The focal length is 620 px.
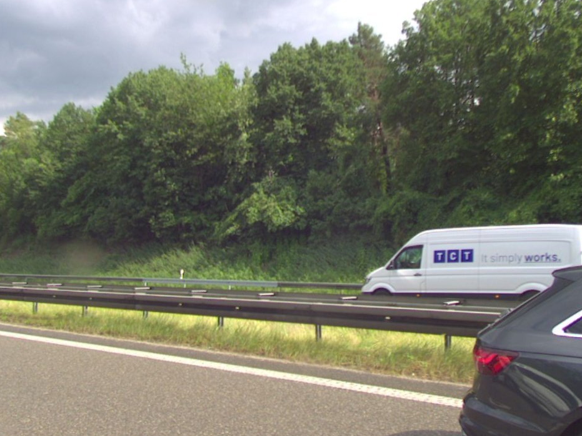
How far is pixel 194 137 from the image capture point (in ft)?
158

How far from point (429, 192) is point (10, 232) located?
5128cm

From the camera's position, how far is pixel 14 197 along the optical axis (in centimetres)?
6346

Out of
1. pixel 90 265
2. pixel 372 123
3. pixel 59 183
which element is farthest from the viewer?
pixel 59 183

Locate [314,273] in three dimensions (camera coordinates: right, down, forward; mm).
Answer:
(1410, 3390, 38837)

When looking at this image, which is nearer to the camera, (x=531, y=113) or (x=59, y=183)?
(x=531, y=113)

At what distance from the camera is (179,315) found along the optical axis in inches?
412

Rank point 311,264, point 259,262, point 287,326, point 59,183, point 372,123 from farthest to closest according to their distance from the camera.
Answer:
point 59,183, point 372,123, point 259,262, point 311,264, point 287,326

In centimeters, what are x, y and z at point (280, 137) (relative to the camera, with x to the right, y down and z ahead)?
(-87, -584, 4667)

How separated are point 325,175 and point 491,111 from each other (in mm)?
13255

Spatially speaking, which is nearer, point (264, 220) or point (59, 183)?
point (264, 220)

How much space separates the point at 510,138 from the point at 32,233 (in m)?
59.3

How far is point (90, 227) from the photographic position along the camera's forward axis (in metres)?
56.8

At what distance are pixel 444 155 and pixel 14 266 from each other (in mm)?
44730

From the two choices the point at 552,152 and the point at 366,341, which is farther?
the point at 552,152

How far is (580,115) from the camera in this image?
37089 millimetres

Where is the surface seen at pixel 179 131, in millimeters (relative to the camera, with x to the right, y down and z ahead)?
(-9064, -6790, 50255)

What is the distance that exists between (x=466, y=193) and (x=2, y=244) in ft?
176

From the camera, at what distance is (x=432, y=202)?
38255 mm

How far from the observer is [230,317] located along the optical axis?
9.72 metres

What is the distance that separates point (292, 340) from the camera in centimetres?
952

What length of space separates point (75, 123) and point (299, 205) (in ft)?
112

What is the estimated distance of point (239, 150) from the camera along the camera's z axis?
155 feet
